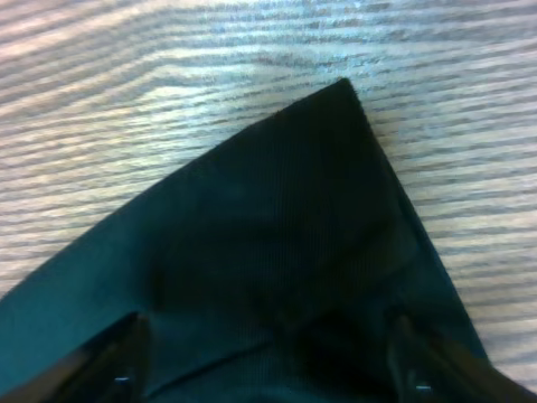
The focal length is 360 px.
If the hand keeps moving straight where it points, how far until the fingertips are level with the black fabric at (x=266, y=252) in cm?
About 1.5 cm along the axis.
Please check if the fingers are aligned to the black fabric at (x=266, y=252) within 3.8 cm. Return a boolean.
True
